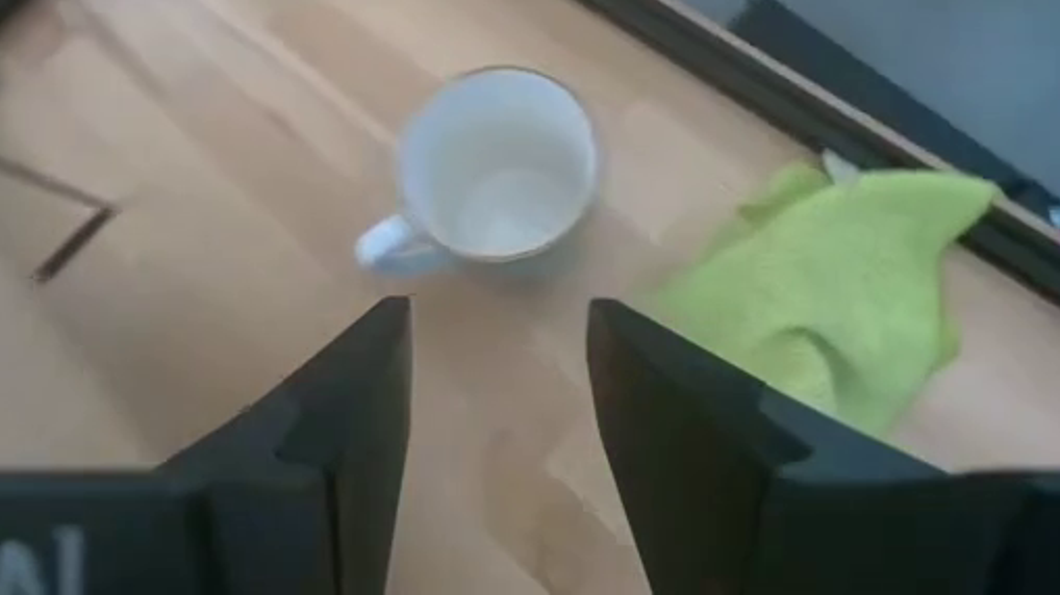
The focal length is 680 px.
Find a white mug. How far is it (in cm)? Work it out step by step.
Pixel: (494, 177)
Endpoints: (458, 261), (537, 73)
Size in pixels = sqrt((537 - 458)^2 + (261 - 73)^2) = 204 px
Real size: about 9.4 cm
Distance = focal length * real size / size in pixels = 680 * 9.4 / 204 = 31.3 cm
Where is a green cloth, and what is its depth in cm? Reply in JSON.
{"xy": [834, 279], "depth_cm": 33.0}
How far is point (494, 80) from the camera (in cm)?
31.6
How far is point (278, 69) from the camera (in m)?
0.480
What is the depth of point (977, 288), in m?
0.352
